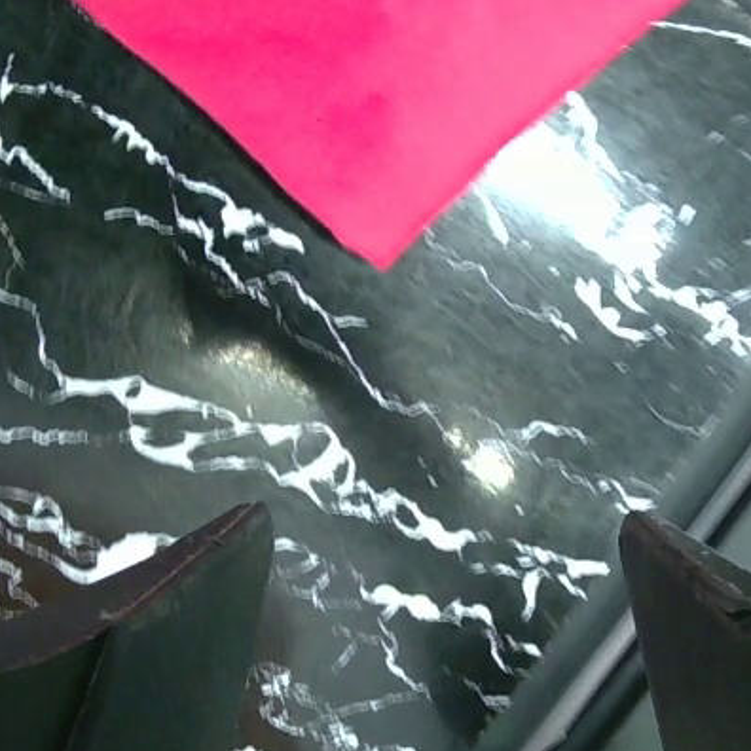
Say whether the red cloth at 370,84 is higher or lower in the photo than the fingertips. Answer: The red cloth at 370,84 is higher in the photo.
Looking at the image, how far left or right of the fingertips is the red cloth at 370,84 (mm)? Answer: Should be 23 mm left.
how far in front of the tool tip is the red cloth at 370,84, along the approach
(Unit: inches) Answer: Roughly 4.9 in.
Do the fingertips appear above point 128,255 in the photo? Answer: No.
